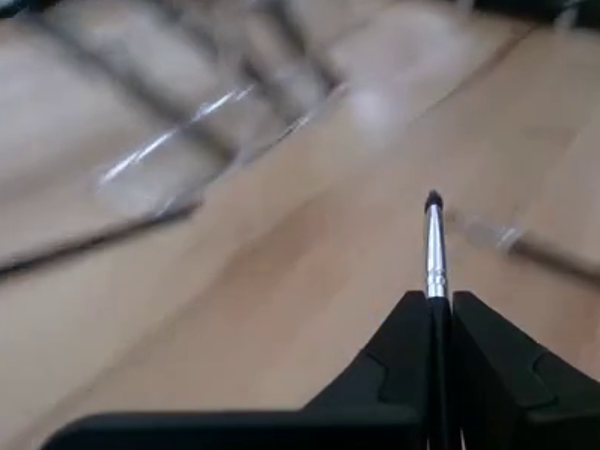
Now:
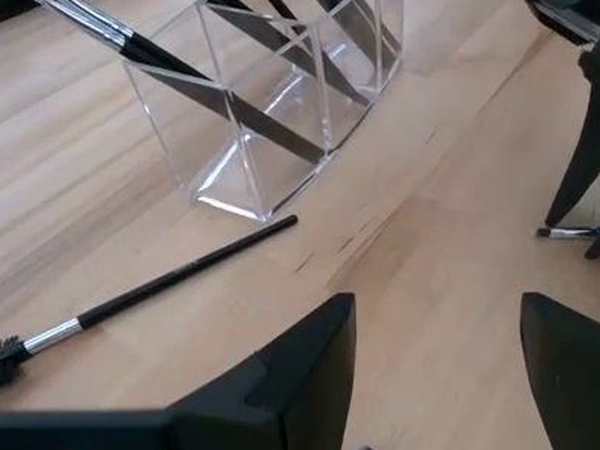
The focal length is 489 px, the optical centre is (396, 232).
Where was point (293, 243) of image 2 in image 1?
[187, 230]
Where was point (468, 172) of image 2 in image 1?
[382, 179]
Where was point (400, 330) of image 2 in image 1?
[280, 314]
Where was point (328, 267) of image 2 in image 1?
[217, 253]
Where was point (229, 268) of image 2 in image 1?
[110, 250]
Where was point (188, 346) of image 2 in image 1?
[41, 320]
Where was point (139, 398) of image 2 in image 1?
out of view
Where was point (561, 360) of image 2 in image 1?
on the gripper
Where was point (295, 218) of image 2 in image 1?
[194, 209]
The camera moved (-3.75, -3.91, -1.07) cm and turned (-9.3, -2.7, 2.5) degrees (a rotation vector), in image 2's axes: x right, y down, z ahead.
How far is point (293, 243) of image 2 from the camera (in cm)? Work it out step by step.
In image 1: (187, 230)
Lens distortion: small
Corrected for the turn = (187, 230) rotated by (9.3, 2.7, -2.5) degrees = (210, 159)
Parallax in y = 159 - 243 = -84 px
Pixels from centre = 159 - 232 = -73 px
Depth = (focal length × move down - pixels from centre × move ahead) / parallax = (489 × (-3.91) - (-73) × (-1.07)) / (-84) = (-1911.99 - 78.11) / (-84) = -1990.1 / (-84) = 23.7 cm
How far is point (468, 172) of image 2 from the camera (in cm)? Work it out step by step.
In image 1: (382, 179)
Lens distortion: small
Corrected for the turn = (382, 179) rotated by (9.3, 2.7, -2.5) degrees = (401, 97)
Parallax in y = 97 - 172 = -75 px
Pixels from centre = 97 - 232 = -135 px
Depth = (focal length × move down - pixels from centre × move ahead) / parallax = (489 × (-3.91) - (-135) × (-1.07)) / (-75) = (-1911.99 - 144.45) / (-75) = -2056.44 / (-75) = 27.4 cm
